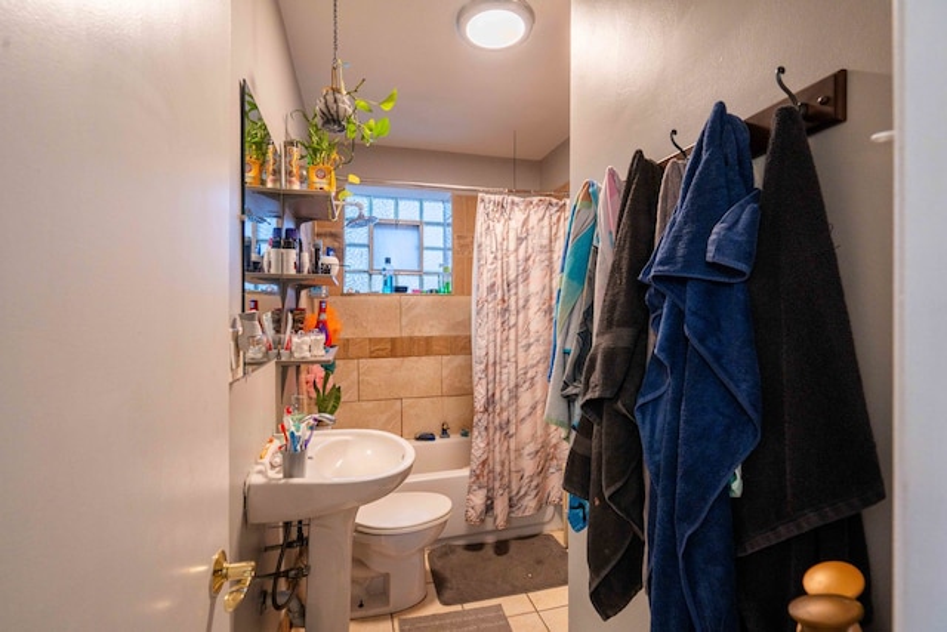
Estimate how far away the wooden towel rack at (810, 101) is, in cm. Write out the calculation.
Opposite edges: (662, 165), (848, 72)
True size ≈ 33.0 cm
Apparent size = √((848 − 662)² + (165 − 72)²) = 208 px
Focal length ≈ 420 px
Distance from the camera = focal length × true size ÷ apparent size = 420 × 33.0 ÷ 208 = 66.6 cm
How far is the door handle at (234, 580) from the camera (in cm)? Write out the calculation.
Opposite edges: (248, 560), (227, 612)
True size ≈ 8.9 cm
Apparent size = √((248 − 227)² + (612 − 560)²) = 56 px
Distance from the camera = focal length × true size ÷ apparent size = 420 × 8.9 ÷ 56 = 66.8 cm
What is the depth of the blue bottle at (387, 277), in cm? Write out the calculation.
Opposite edges: (389, 257), (388, 293)
True size ≈ 28.4 cm
Apparent size = √((389 − 388)² + (293 − 257)²) = 36 px
Distance from the camera = focal length × true size ÷ apparent size = 420 × 28.4 ÷ 36 = 331.3 cm
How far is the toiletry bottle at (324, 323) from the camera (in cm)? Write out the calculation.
Opposite edges: (321, 300), (327, 346)
True size ≈ 23.2 cm
Apparent size = √((327 − 321)² + (346 − 300)²) = 46 px
Distance from the camera = focal length × true size ÷ apparent size = 420 × 23.2 ÷ 46 = 211.8 cm
